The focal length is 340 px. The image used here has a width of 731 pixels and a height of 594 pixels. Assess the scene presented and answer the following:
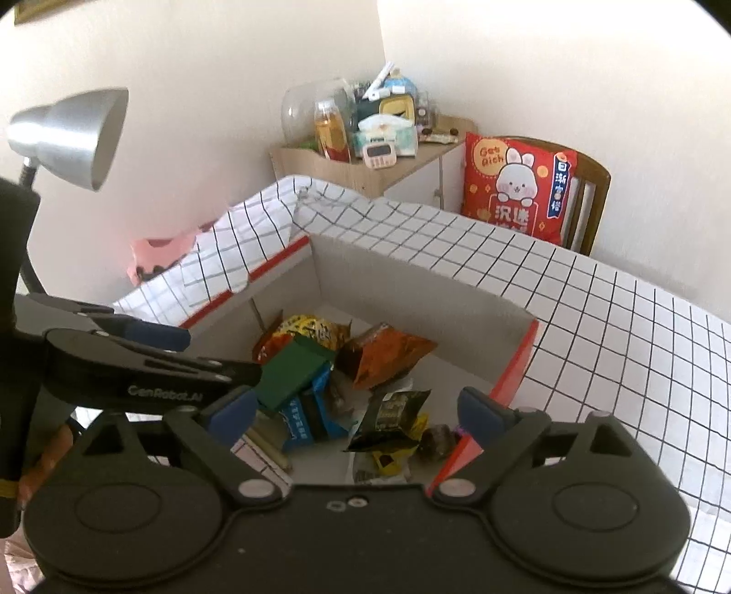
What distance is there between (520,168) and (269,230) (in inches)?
29.08

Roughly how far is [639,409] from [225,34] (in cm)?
101.5

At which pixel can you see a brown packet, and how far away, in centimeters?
[384, 357], 29.9 centimeters

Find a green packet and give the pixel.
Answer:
(289, 370)

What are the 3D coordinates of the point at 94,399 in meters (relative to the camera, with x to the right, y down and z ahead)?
(-0.099, 0.033, 0.096)

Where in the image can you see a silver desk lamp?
(68,136)

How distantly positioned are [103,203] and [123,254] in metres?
0.12

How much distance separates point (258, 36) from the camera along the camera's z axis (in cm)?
61.4

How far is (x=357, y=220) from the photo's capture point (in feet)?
2.03

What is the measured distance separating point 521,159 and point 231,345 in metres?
0.92

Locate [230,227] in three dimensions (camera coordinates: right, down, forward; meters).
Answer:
(-0.255, -0.167, 0.627)

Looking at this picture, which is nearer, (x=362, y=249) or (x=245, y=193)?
(x=362, y=249)

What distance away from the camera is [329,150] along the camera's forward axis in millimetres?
707

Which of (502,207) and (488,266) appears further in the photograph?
(502,207)

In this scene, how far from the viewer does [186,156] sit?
63.0 cm

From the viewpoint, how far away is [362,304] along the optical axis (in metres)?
0.40

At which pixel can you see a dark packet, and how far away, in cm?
(392, 411), 23.4 cm

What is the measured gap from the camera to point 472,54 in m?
0.81

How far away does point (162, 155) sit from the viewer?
0.58 metres

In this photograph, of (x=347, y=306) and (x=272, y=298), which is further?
(x=347, y=306)

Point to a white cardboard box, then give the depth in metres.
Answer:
[411, 283], 0.333 metres

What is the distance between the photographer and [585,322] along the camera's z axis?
1.203ft
